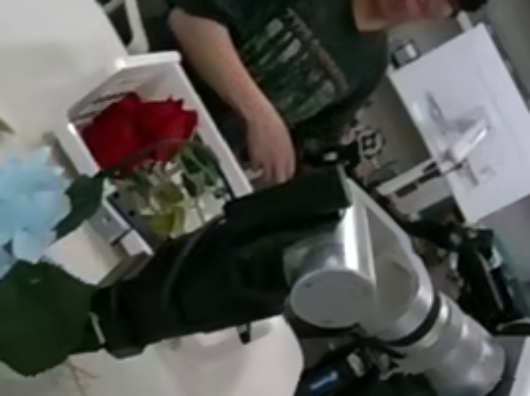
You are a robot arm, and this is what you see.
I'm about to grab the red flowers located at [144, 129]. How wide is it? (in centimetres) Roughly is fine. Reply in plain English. The width of the red flowers located at [144, 129] is 13 cm.
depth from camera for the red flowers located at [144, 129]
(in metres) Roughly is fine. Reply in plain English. Along the camera's viewing axis, the red flowers located at [144, 129] is 0.94 m out.
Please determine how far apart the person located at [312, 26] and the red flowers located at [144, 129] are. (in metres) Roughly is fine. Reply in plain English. The 3D distance between the person located at [312, 26] and the red flowers located at [144, 129] comes to 0.69 m.
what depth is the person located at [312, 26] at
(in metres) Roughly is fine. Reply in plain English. The z-distance from the camera to the person located at [312, 26] is 1.50 m.
